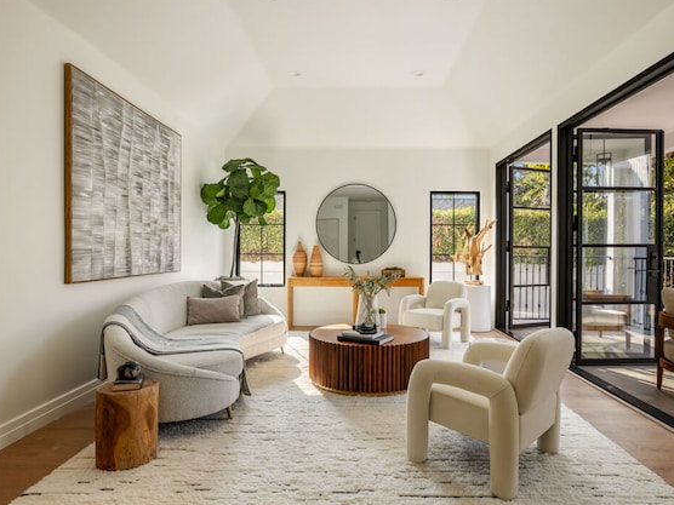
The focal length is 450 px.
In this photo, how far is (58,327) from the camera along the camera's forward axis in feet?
10.6

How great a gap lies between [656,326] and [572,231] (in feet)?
3.58

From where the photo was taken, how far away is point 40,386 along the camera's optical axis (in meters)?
3.06

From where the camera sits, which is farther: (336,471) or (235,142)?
(235,142)

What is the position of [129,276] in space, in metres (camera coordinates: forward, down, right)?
(4.06, 0.22, -1.84)

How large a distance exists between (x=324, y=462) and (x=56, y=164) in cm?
264

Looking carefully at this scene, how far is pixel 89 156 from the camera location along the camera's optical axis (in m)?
3.45

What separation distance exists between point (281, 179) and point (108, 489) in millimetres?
5104

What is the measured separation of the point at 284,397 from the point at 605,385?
2.67 meters

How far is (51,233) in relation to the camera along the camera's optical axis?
313 cm

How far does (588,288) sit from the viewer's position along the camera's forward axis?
13.8 ft

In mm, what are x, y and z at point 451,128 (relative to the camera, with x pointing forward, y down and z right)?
(6409, -1788, 1659)

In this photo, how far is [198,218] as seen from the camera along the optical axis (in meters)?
5.74

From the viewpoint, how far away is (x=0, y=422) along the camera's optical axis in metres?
2.73

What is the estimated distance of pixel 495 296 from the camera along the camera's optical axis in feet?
21.0

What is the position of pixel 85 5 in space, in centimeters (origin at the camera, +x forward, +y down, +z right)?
(312, -169, -171)

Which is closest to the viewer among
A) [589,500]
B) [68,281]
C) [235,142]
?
[589,500]

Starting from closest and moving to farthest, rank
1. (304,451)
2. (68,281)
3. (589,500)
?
(589,500) → (304,451) → (68,281)

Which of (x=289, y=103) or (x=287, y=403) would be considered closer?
(x=287, y=403)

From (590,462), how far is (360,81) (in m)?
4.84

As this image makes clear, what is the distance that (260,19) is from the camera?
4246mm

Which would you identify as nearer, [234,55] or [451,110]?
[234,55]

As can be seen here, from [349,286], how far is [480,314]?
1880mm
